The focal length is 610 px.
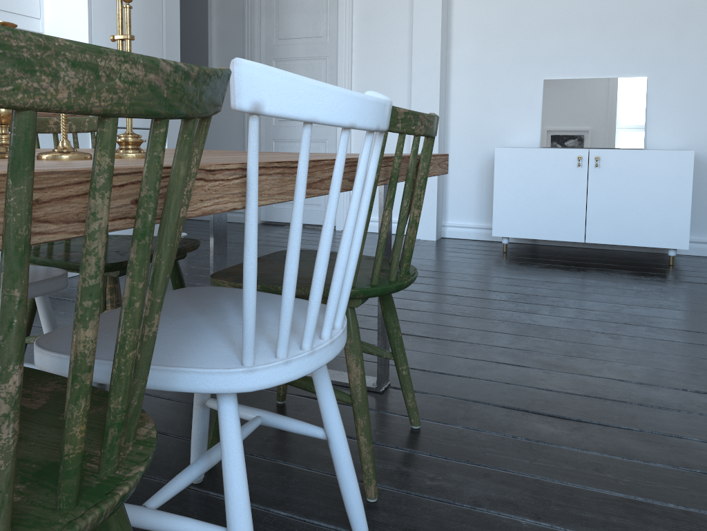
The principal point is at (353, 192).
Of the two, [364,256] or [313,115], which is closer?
[313,115]

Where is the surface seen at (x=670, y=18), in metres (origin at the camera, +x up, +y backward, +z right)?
(1.20, -4.20, 2.19)

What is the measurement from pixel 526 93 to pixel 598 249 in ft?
4.16

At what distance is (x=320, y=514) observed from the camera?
122 centimetres

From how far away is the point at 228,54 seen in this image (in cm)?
556

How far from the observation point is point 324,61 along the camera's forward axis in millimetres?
5263

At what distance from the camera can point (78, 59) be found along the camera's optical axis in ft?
1.35

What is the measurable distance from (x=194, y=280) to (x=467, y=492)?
2.26 metres

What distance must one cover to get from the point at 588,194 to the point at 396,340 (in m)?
2.80

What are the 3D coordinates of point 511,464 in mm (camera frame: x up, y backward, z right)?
(-637, -1428, 371)

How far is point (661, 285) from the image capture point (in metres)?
3.29

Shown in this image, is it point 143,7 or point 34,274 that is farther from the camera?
point 143,7

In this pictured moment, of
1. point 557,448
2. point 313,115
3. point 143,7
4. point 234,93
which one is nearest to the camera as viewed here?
point 234,93

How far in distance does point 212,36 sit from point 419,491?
16.3 feet

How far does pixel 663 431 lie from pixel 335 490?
35.6 inches

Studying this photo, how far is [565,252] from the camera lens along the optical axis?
4.31 m

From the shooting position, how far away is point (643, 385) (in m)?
1.91

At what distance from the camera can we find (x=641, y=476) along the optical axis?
1387mm

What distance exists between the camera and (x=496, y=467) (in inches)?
55.7

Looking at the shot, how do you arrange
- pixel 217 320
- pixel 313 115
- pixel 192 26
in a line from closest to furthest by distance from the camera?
pixel 313 115 → pixel 217 320 → pixel 192 26

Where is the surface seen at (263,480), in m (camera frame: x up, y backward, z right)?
(-0.63, -1.35, -0.20)

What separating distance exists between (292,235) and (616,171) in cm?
354

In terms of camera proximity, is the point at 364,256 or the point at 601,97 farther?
the point at 601,97
